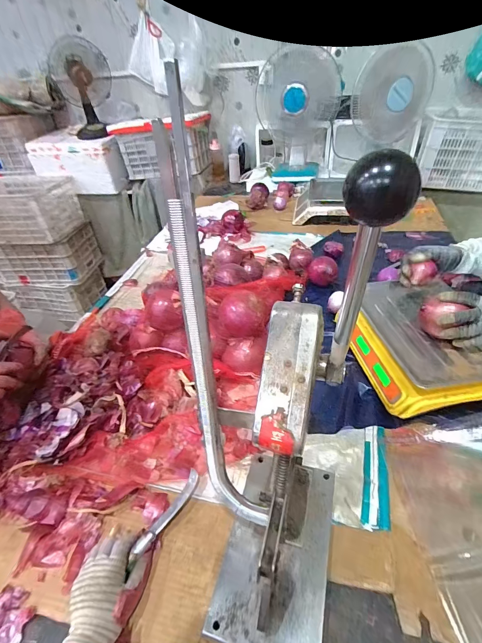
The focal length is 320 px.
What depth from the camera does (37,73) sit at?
1.365 m

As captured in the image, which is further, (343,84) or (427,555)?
(343,84)

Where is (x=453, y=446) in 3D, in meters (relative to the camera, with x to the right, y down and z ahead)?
(0.391, 0.230, 0.582)

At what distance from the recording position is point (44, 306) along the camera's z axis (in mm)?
2199

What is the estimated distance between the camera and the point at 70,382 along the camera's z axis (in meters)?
0.693

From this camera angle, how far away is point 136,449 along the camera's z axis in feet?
1.916

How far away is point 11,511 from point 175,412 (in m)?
0.303

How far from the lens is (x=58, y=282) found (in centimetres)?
212.3

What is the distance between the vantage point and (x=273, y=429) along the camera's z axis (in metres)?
0.350

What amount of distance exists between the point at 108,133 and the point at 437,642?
6.681ft

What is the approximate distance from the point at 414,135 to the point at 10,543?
186.9 centimetres

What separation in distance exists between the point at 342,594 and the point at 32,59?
6.530 feet

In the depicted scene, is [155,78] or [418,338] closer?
[418,338]

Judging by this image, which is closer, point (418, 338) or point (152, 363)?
point (418, 338)

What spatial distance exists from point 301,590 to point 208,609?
12.5 cm

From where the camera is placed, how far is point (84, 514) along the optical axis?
0.493m

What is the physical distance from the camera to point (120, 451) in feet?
1.906

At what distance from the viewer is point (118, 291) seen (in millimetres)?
1033

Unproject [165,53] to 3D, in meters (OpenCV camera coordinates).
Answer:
(-0.314, -1.122, 1.322)

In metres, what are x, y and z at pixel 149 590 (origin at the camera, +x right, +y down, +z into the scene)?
(-0.128, 0.375, 0.440)

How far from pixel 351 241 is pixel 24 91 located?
1.538 metres

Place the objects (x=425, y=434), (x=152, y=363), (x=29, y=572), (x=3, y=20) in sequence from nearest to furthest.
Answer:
(x=29, y=572) → (x=425, y=434) → (x=152, y=363) → (x=3, y=20)

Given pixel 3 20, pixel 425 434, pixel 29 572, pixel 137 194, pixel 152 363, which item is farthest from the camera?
pixel 137 194
